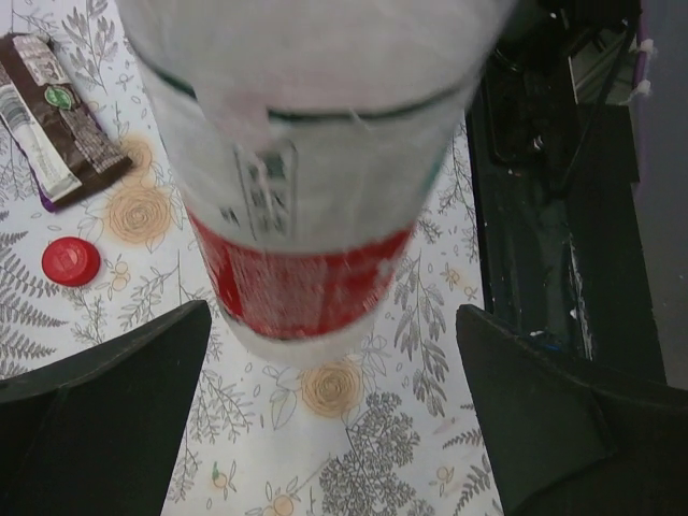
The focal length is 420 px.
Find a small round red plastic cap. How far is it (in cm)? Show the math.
Location: (70, 258)
Opposite edges: (44, 253), (96, 270)
Span in pixels = √((96 − 44)² + (270 − 253)²) = 55 px
True span ≈ 3.3 cm
Depth = focal length × true span ÷ span in pixels = 420 × 3.3 ÷ 55 = 25.2 cm
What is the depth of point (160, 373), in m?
0.108
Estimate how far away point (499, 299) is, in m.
0.294
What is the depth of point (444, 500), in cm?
26.5
